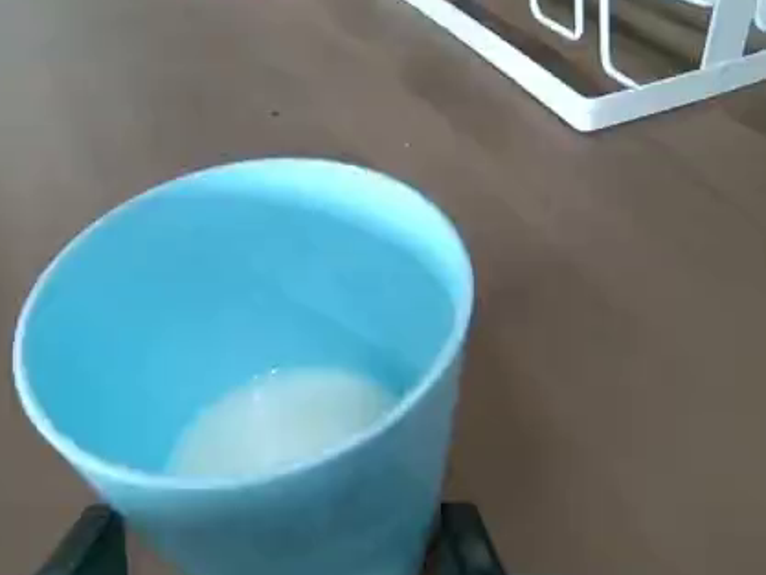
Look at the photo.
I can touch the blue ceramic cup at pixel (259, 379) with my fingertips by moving 0.8 centimeters to the left, 2.4 centimeters up and 3.0 centimeters forward.
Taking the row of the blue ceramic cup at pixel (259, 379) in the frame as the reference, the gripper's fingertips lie below it.
